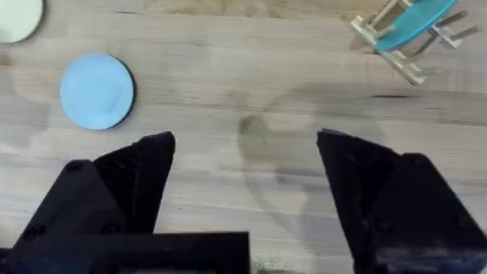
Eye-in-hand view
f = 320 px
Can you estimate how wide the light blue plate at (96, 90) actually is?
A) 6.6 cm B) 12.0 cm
B
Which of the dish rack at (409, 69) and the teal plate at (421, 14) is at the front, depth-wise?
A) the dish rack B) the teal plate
B
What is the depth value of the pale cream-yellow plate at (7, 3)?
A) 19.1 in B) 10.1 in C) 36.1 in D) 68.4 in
A
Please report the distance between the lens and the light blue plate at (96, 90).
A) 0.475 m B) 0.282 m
A
